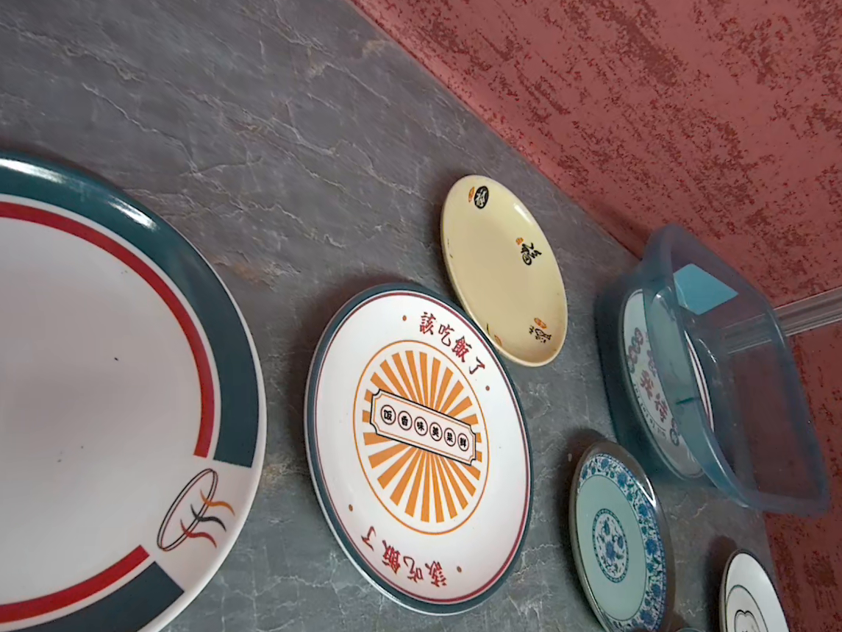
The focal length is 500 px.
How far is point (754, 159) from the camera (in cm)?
52.4
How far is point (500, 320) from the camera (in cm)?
39.8
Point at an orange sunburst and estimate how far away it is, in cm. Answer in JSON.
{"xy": [421, 444], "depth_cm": 30.2}
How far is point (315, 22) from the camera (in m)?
0.357
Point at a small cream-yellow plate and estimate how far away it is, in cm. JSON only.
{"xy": [506, 267], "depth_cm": 42.3}
